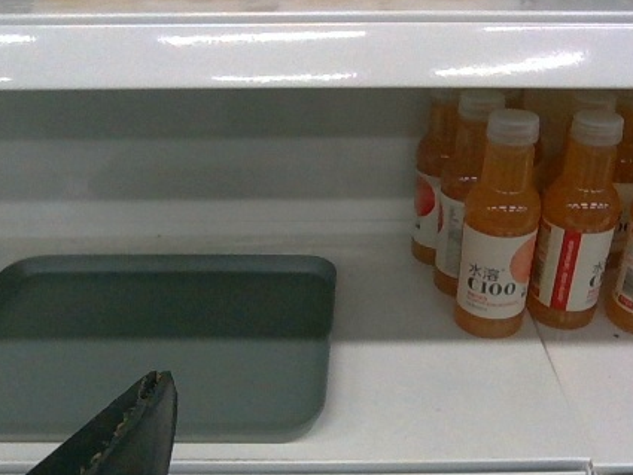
Taking depth into account, what's the distance between pixel [67, 60] and pixel [273, 463]? Reply in plain English. -> Close to 0.283 meters.
How far back from the lens is pixel [273, 463]? Reply in plain English. -> 0.411 meters from the camera.
Distance of pixel [334, 310] from the lens? Reply in plain English. -> 0.575 meters or so.
Estimate the distance from the camera to pixel [113, 234]. Reply in plain English. -> Its depth is about 0.728 meters.
From the camera, how far is pixel [110, 240]? Reply in plain English. -> About 0.721 meters.
